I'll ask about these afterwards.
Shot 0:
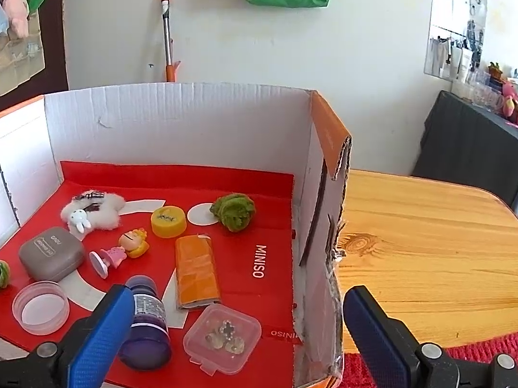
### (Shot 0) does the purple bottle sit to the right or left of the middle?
Left

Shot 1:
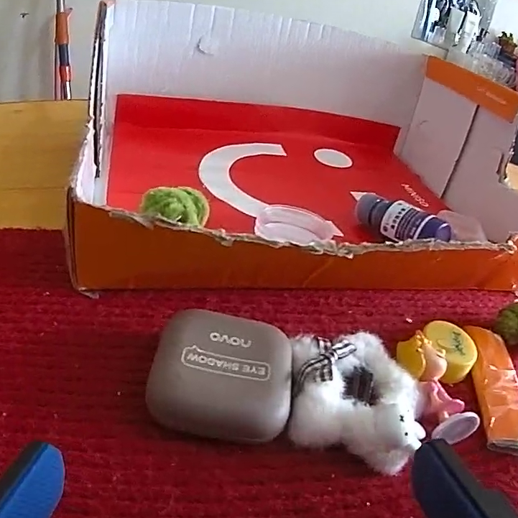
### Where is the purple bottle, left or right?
Right

